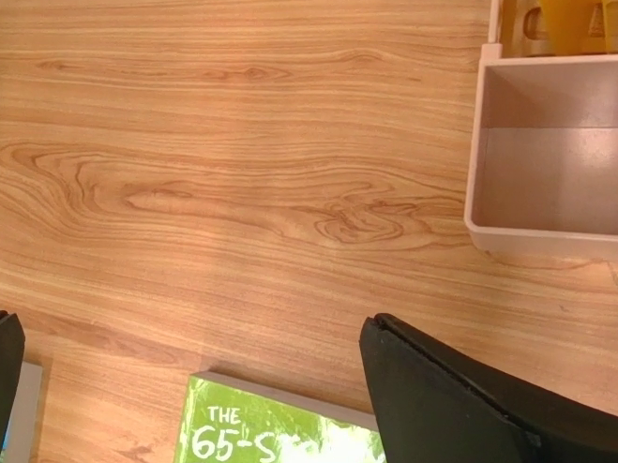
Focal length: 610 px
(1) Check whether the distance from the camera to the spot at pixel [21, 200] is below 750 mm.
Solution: yes
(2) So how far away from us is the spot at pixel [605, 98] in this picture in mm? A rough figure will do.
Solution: 267
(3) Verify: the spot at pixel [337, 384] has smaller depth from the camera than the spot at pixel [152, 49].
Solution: yes
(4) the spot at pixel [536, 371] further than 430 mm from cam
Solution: no
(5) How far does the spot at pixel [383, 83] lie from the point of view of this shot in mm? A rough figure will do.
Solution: 339
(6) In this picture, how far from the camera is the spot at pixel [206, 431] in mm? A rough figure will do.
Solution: 317
